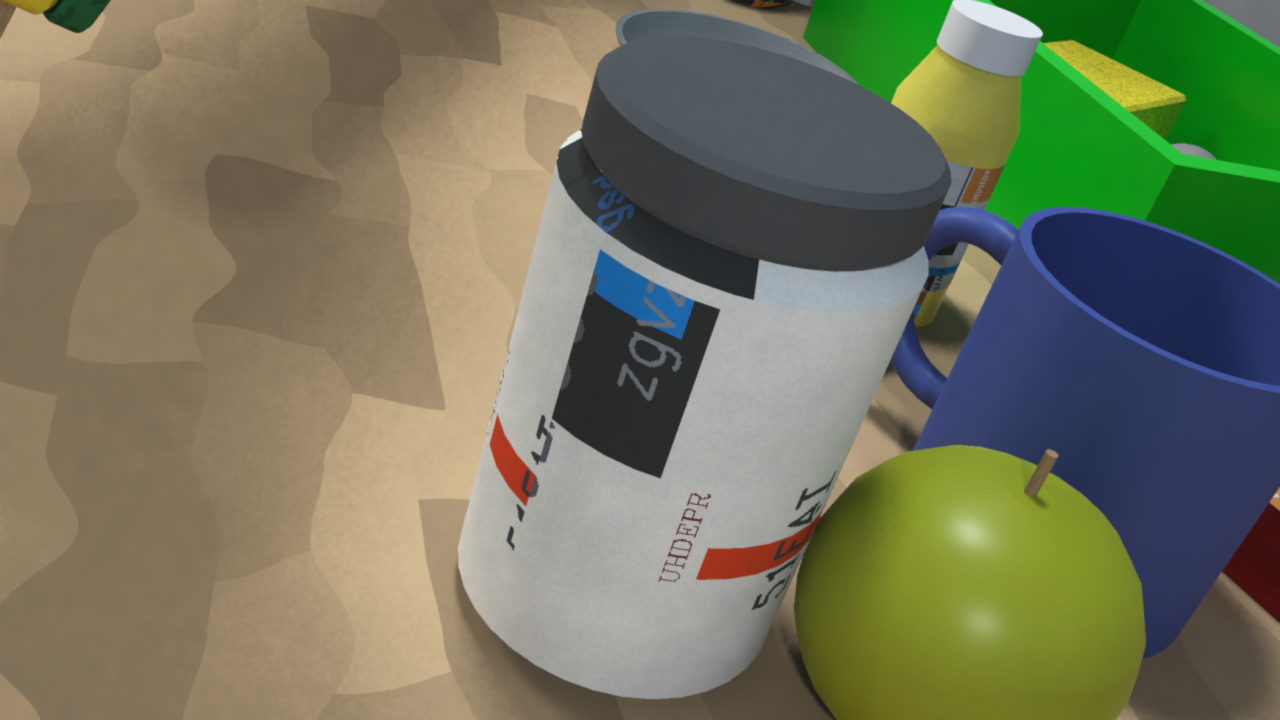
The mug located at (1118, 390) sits 0.284 meters from the camera.
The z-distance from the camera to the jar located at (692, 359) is 0.217 meters.
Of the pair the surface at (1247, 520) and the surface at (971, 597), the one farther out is the surface at (1247, 520).
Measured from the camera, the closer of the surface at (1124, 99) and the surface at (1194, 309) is the surface at (1194, 309).
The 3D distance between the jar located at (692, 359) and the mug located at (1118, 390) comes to 0.119 meters.
